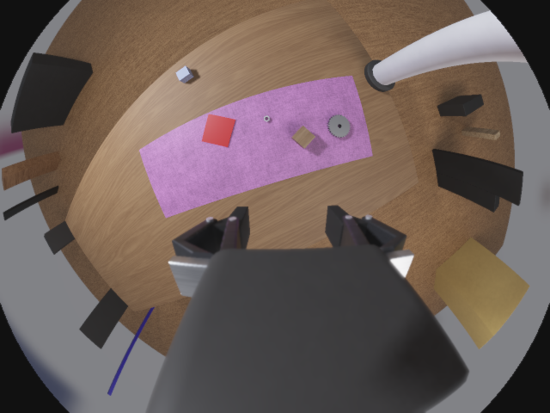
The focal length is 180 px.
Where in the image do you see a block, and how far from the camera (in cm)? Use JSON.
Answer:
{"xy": [302, 137], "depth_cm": 36.5}

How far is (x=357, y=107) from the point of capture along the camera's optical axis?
0.370 m

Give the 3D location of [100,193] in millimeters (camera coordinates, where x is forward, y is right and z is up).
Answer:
(433, -621, 48)

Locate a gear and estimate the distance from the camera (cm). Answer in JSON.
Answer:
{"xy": [342, 124], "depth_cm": 37.5}

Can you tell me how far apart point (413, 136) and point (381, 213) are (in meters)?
0.788

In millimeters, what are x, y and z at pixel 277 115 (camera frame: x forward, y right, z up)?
(380, 5, 208)

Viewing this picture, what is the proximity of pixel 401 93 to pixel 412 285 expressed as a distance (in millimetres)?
2372

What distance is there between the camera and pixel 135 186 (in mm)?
430

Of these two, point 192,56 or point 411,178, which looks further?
point 411,178

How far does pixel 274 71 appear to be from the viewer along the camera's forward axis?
341 mm

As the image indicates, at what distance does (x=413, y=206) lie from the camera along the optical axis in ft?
4.709

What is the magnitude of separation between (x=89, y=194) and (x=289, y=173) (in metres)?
0.745

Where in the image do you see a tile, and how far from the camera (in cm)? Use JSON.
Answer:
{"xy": [218, 130], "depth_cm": 38.6}

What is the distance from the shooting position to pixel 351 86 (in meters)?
0.350

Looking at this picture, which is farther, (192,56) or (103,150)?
(103,150)

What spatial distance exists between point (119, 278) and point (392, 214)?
80.82 inches

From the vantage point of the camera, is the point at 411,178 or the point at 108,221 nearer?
the point at 411,178

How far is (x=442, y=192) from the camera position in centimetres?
138.5

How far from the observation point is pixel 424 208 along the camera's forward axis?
1448mm

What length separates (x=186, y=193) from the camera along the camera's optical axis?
441 mm
